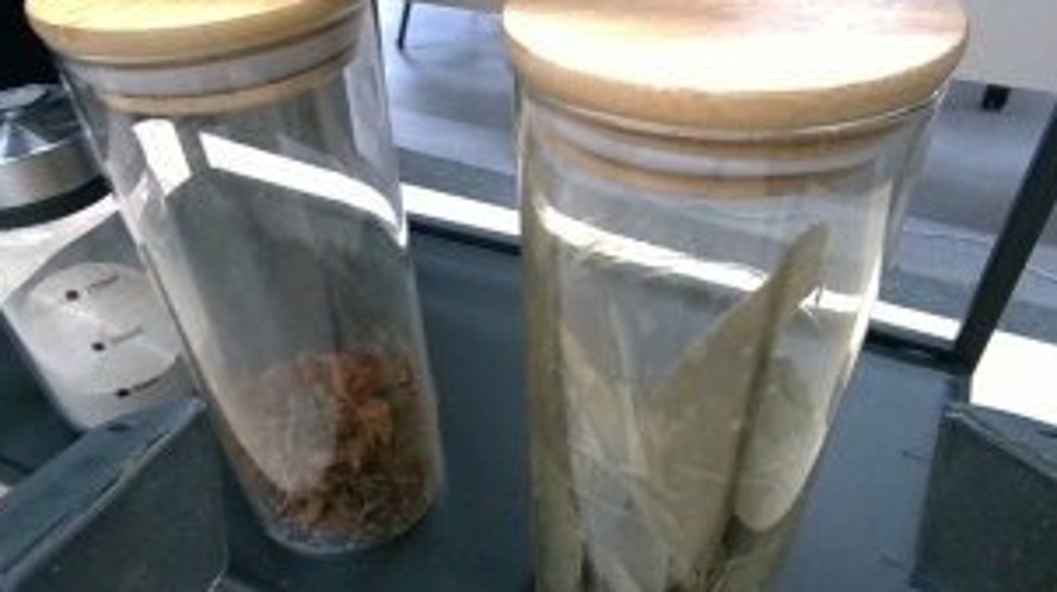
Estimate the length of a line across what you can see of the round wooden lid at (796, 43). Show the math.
Actual span ~ 6.1 cm
Edge pixels: (509, 43), (964, 43)
Apparent span = 964 - 509 = 455 px
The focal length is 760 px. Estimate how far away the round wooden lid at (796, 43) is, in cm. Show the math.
Distance = focal length * actual span / apparent span = 760 * 6.1 / 455 = 10.2 cm
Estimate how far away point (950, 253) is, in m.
1.454
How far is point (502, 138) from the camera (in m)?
1.931
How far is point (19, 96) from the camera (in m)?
0.235
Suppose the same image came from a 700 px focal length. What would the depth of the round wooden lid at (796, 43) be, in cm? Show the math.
Distance = focal length * actual span / apparent span = 700 * 6.1 / 455 = 9.4 cm
